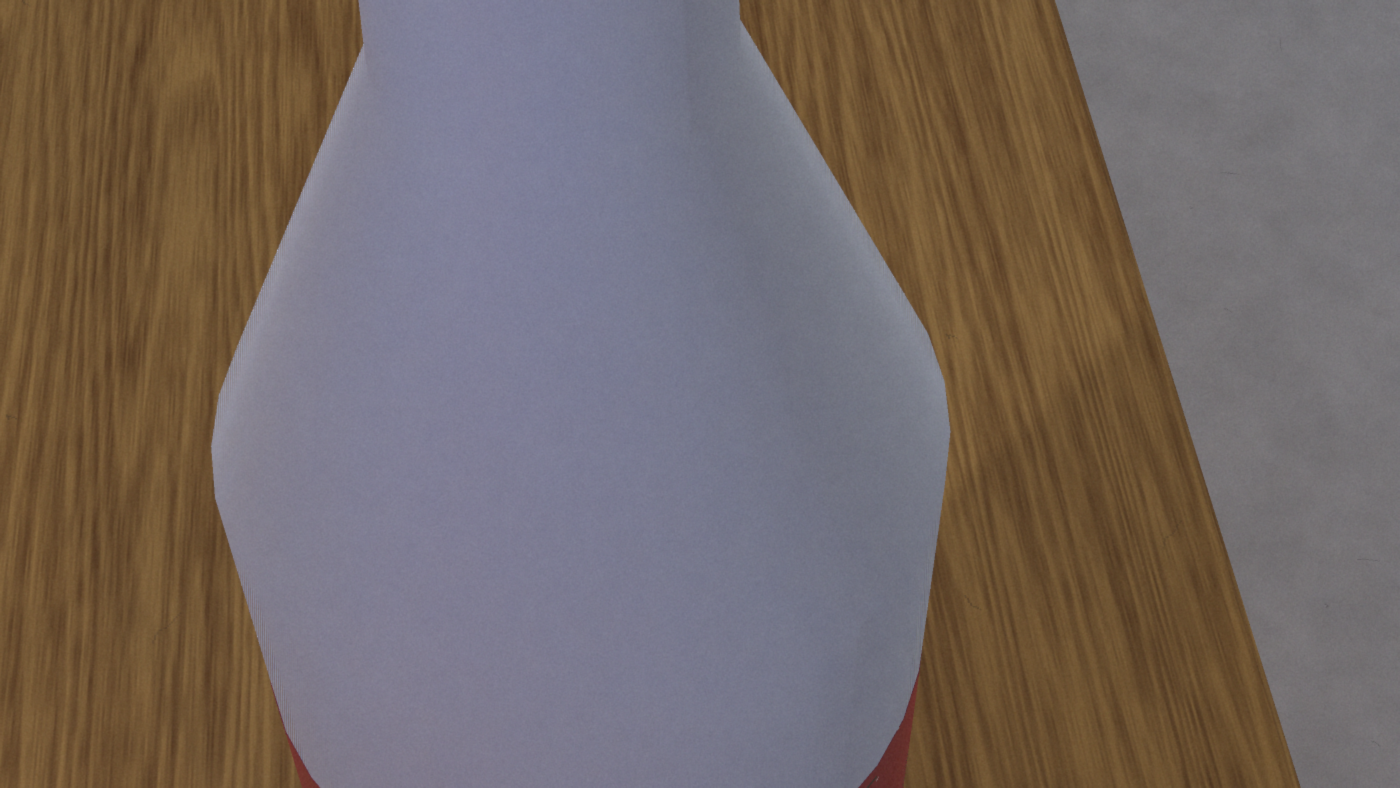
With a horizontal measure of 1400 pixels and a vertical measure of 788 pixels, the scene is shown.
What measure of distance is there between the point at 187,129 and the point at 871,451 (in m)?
0.346

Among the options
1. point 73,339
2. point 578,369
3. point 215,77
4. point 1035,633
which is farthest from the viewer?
point 215,77

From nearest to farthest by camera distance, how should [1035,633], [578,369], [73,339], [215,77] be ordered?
[578,369] → [1035,633] → [73,339] → [215,77]

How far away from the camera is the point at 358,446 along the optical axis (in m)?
0.195

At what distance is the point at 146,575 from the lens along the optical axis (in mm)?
438

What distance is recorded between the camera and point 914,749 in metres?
0.412

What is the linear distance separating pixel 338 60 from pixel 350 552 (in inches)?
13.72

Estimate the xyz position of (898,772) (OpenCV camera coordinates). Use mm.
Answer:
(23, 44, 257)

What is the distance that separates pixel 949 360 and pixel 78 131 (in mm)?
212

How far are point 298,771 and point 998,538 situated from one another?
0.723ft

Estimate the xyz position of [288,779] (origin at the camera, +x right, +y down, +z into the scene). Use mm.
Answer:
(-77, 72, 409)

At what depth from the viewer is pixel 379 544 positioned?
198 mm

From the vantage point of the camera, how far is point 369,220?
0.186 meters

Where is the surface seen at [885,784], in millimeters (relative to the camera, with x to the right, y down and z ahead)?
(21, 45, 250)

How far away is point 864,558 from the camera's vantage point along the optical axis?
0.208 meters

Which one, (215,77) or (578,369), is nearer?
(578,369)

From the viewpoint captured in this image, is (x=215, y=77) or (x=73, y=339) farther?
(x=215, y=77)

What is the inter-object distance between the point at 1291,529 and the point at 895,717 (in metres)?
1.160

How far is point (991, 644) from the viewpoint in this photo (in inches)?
16.80

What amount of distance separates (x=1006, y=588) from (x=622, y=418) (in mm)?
259

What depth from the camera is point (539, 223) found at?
0.585 feet

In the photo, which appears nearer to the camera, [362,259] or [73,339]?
[362,259]

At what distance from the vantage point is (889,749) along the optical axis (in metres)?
0.244
